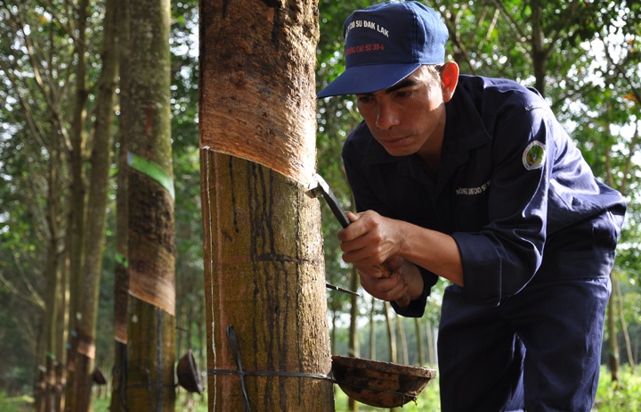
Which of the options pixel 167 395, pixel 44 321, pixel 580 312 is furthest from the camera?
pixel 44 321

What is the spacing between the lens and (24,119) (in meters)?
16.4

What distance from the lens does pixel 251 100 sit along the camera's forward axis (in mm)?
2139

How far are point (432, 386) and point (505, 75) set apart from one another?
538 inches

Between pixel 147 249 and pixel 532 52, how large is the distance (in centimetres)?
535

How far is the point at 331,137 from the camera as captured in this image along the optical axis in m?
11.4

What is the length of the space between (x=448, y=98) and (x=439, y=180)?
29 cm

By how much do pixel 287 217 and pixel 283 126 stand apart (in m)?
0.26

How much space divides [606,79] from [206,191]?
8.17 m

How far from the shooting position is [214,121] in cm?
218

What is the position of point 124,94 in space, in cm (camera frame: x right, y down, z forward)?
(-140, -80, 542)

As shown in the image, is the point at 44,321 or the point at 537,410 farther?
the point at 44,321

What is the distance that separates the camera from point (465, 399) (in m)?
2.82

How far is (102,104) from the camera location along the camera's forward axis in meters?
10.3

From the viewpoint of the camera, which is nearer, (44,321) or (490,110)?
(490,110)

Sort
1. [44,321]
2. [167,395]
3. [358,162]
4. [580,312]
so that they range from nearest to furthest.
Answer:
[580,312] → [358,162] → [167,395] → [44,321]

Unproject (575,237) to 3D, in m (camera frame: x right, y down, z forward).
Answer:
(0.83, 0.10, 2.47)

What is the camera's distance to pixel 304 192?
2143 millimetres

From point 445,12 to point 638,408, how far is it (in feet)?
20.5

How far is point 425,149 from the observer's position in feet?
8.67

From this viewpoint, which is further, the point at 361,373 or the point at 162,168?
the point at 162,168

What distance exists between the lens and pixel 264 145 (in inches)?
83.4

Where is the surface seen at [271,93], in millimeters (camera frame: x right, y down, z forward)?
(-140, -319, 2145)
